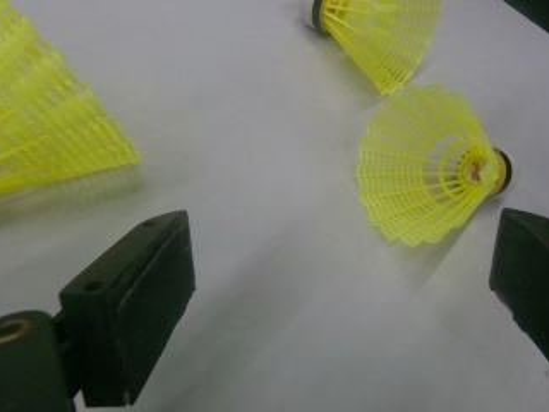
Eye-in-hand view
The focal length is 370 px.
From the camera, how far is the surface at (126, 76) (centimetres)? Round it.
About 19 centimetres.
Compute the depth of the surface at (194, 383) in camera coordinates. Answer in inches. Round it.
About 5 inches.
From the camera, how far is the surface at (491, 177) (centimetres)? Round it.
About 16 centimetres.
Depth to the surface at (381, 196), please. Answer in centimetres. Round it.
About 18 centimetres.
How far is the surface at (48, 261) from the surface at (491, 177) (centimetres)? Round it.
About 18 centimetres.
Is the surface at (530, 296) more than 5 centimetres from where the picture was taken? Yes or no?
Yes.
